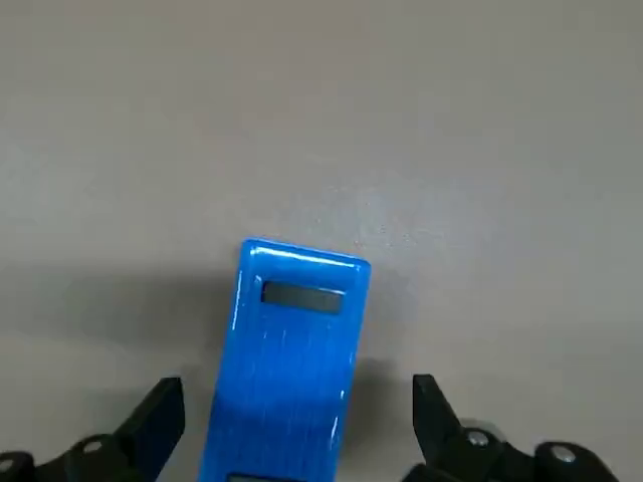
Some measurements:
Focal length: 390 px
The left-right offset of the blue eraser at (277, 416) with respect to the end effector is 0.8 cm left.
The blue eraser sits 14.7 cm from the camera.
